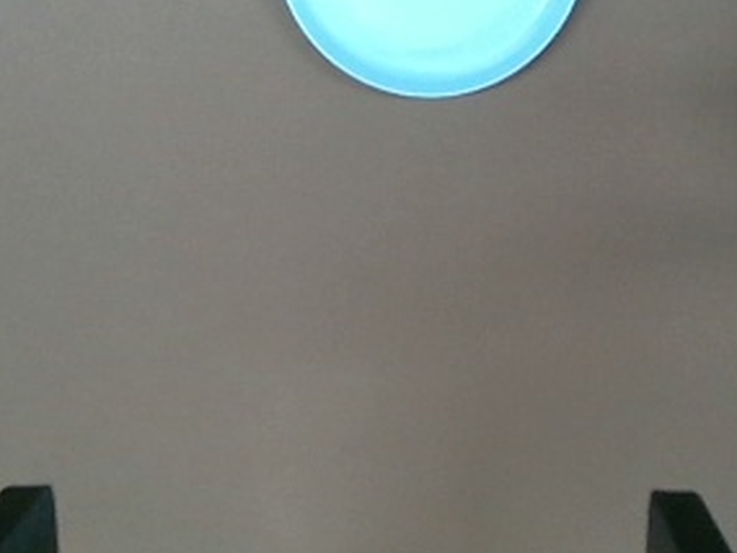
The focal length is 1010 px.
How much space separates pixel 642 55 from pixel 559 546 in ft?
1.118

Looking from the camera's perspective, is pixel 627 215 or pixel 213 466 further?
pixel 213 466

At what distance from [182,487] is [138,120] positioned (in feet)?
0.841

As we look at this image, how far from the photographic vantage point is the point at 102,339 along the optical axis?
0.686 meters

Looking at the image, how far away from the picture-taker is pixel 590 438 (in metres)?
0.682

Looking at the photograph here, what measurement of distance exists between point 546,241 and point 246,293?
19.9 centimetres

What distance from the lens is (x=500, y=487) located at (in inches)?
27.48

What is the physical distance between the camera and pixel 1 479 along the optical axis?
72.4cm

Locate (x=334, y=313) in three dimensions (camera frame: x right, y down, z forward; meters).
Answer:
(-0.022, 0.023, 0.668)

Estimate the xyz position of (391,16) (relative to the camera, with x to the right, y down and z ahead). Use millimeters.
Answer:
(14, -158, 597)

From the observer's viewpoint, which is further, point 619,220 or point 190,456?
point 190,456

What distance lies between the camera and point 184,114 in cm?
63.4

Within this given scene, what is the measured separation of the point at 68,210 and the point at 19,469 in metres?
0.191

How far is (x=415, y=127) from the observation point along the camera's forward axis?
62.6 centimetres

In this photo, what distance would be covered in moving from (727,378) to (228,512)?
35.1cm

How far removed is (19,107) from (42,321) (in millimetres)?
144

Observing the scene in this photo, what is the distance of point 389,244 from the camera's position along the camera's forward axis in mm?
650

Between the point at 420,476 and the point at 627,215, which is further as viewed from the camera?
the point at 420,476

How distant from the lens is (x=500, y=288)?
25.75 inches

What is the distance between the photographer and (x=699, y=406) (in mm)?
670

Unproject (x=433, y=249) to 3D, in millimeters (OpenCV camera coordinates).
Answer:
(42, -18, 649)
